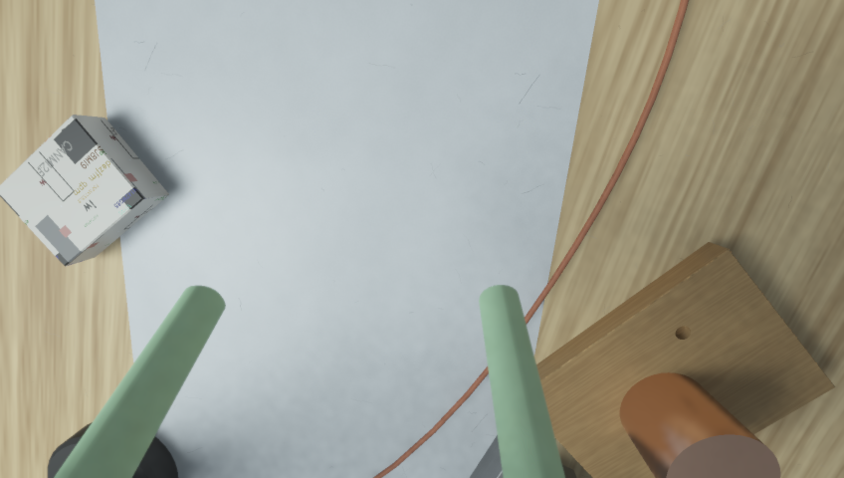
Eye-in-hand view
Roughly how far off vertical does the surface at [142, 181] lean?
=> around 0°
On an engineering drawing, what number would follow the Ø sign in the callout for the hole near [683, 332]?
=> around 0.9 centimetres
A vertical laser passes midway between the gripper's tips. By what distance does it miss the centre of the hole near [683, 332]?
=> around 18.1 centimetres
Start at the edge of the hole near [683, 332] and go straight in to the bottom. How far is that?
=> around 0.6 centimetres
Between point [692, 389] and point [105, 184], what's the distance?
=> around 36.0 centimetres
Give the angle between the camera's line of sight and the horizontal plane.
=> around 76°
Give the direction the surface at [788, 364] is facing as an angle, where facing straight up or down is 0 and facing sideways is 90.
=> around 0°
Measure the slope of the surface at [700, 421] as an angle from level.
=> around 90°
